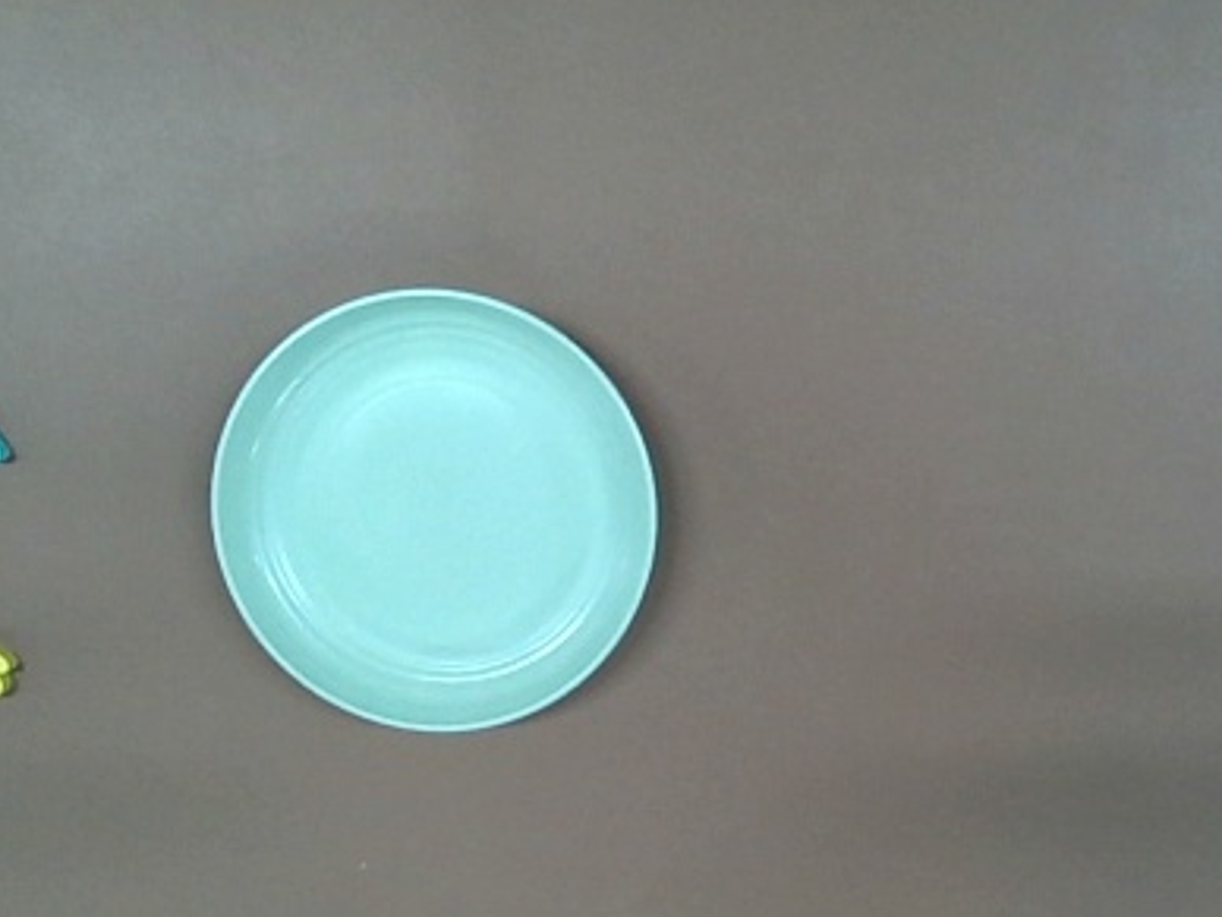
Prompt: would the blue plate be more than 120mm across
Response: yes

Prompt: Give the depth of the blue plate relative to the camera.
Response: 559mm

